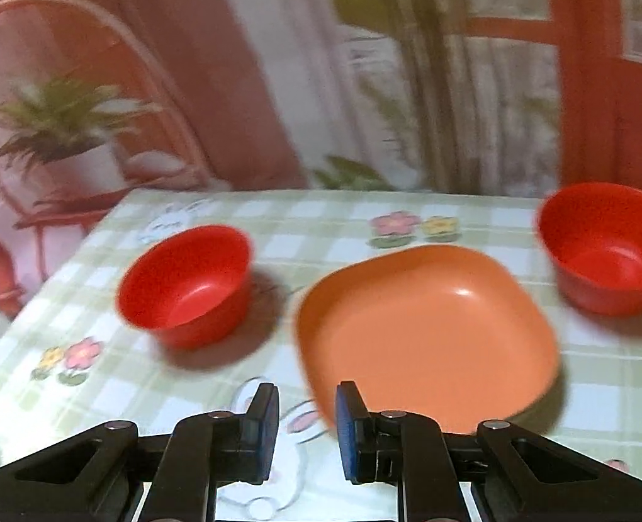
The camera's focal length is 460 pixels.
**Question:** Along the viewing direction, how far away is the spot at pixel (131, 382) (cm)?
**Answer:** 34.8

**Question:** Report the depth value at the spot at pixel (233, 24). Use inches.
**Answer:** 16.5

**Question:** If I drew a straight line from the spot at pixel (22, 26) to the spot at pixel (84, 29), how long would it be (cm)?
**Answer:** 9.9

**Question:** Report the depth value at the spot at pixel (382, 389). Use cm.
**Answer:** 28.6

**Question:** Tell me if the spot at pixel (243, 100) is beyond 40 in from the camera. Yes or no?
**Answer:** No

